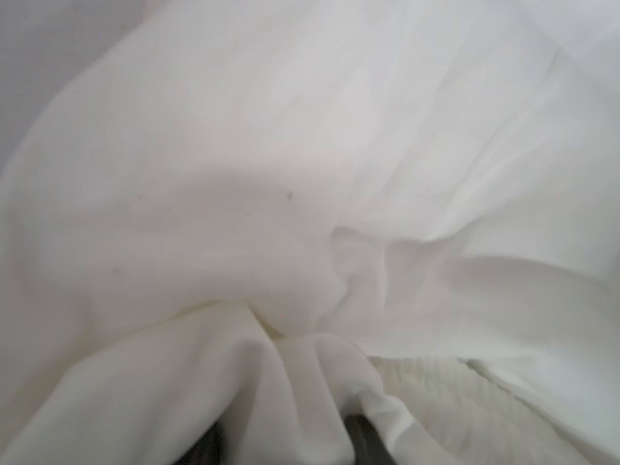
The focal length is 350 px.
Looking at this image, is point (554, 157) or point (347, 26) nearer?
point (347, 26)

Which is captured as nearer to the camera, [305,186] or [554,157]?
[305,186]

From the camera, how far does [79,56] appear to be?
77mm

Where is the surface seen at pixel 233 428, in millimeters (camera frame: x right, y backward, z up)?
(-19, -82, -44)

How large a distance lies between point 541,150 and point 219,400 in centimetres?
12.0

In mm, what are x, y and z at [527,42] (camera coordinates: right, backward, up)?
(66, -113, 55)

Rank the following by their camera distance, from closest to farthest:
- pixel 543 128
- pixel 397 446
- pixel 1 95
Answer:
1. pixel 1 95
2. pixel 397 446
3. pixel 543 128

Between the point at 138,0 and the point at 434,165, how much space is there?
87 millimetres

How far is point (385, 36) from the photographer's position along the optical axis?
96 millimetres

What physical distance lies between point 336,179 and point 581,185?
88mm

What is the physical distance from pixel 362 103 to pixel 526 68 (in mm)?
58

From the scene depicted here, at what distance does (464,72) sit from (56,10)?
107 millimetres

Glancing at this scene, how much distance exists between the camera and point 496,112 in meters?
0.11

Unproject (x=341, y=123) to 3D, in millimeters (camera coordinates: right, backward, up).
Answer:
(8, -94, 27)

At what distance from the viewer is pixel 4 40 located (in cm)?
7.2

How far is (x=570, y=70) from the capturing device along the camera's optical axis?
120 mm

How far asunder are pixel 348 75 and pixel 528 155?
6.4 centimetres

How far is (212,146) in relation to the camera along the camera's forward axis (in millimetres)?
86

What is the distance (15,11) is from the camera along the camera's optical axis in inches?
2.87

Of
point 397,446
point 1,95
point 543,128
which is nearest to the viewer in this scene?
point 1,95

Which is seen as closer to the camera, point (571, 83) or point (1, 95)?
point (1, 95)

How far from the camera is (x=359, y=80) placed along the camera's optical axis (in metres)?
0.09

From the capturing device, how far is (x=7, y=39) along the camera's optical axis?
0.238 feet
